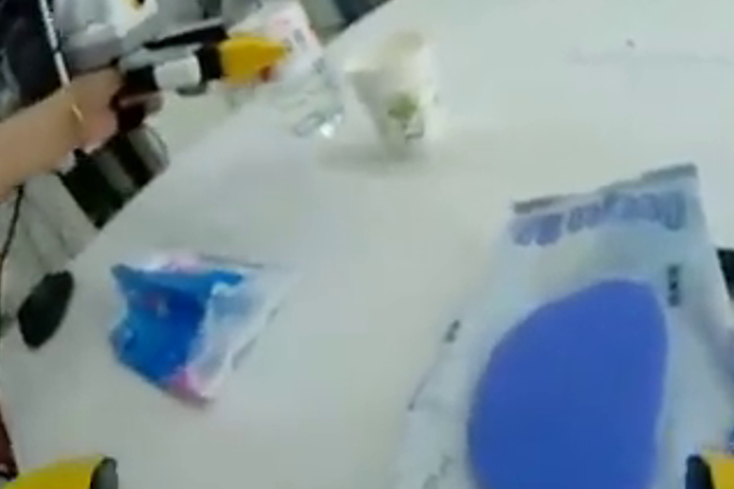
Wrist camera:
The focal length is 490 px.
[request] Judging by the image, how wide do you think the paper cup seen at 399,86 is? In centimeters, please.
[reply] 5.7 centimeters
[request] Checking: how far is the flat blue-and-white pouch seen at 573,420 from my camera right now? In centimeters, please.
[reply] 16.0 centimeters
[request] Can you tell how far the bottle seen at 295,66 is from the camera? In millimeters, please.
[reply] 339 millimeters
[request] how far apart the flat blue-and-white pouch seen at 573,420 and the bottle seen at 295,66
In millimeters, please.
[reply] 299 millimeters
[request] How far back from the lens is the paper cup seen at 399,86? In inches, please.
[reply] 13.3 inches
